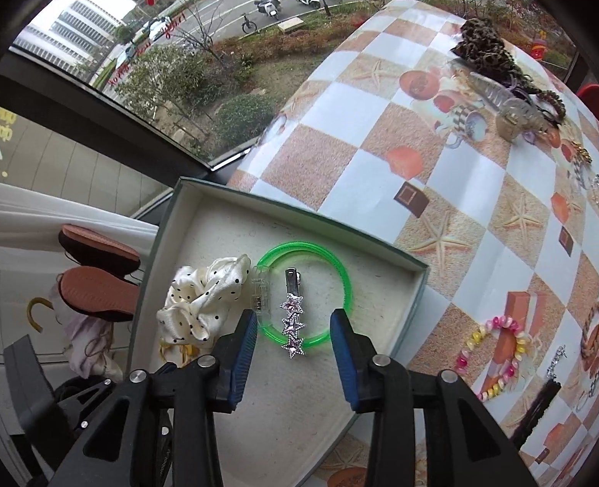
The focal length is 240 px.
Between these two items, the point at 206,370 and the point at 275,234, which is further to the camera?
the point at 275,234

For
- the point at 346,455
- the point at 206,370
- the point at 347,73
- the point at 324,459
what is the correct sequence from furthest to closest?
1. the point at 347,73
2. the point at 346,455
3. the point at 324,459
4. the point at 206,370

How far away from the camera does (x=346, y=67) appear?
0.206m

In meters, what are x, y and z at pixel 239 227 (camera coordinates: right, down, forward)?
(-0.052, -0.015, 0.202)

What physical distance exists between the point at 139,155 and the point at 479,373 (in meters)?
0.696

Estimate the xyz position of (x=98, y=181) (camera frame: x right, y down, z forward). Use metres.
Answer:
(-2.493, -0.833, 2.074)

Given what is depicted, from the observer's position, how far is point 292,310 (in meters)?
0.157

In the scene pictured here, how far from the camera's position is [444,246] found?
0.154 m

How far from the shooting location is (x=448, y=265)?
5.95 inches

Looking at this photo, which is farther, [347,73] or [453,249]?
[347,73]

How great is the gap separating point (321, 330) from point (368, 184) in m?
0.119

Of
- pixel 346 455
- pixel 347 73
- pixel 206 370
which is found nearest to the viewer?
pixel 206 370

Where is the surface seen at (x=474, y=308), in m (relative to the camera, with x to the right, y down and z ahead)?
(0.134, 0.047, 0.138)

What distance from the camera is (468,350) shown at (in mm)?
132

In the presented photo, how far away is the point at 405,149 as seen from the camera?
0.174 meters

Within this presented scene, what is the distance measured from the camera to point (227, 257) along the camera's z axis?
20.0 centimetres

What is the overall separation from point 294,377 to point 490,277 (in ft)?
0.573

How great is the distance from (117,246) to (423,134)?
641mm

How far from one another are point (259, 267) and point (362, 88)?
0.200 meters

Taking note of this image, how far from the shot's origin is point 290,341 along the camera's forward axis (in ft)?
0.493

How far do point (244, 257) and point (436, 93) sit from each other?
24.0cm

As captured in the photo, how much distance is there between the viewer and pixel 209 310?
13.9 centimetres

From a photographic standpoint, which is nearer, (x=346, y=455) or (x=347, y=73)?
(x=346, y=455)
